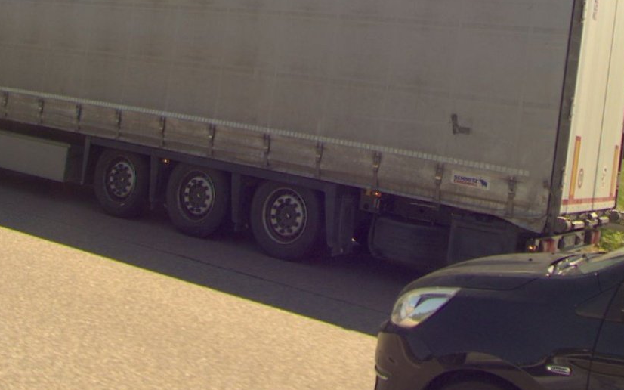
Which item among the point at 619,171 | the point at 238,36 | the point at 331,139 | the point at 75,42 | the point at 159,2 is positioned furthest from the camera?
the point at 75,42

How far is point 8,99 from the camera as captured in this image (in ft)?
35.3

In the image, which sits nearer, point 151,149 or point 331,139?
point 331,139

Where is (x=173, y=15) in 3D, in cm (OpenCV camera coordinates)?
(-168, -211, 902)

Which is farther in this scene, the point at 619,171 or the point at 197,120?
the point at 197,120

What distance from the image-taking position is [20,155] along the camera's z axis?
1070 centimetres

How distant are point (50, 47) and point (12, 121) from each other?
1214mm

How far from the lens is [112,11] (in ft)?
31.6

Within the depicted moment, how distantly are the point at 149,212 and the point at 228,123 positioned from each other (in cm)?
165

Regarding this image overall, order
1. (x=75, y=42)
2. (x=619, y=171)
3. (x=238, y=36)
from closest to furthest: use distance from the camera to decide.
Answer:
1. (x=619, y=171)
2. (x=238, y=36)
3. (x=75, y=42)

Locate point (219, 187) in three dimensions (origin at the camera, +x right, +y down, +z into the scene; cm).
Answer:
(-109, -9, 889)

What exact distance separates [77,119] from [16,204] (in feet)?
4.26

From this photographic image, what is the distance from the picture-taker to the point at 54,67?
10288 mm

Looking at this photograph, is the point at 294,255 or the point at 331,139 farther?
the point at 294,255

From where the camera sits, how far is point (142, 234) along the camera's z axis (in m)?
8.84

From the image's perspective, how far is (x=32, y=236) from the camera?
26.0 feet

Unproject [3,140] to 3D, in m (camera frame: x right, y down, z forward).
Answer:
(-4.43, -0.77, 10.93)

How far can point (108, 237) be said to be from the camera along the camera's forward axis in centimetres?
836

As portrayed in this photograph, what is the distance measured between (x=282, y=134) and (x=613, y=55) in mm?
3519

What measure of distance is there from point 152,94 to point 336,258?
319 centimetres

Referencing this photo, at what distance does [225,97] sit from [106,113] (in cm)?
195

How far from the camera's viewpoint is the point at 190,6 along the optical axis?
8825 mm

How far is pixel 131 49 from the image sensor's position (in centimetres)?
943
